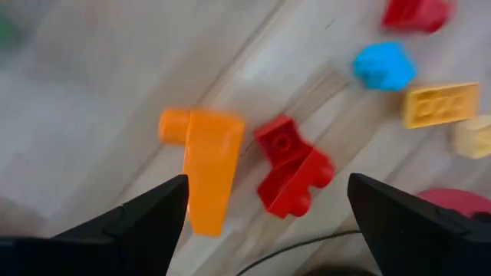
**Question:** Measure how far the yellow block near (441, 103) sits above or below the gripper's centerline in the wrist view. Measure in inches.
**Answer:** Up by 0.5 inches.

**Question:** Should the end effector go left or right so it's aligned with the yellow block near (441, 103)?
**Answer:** Right.

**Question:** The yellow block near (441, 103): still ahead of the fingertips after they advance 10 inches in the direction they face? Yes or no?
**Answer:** No.

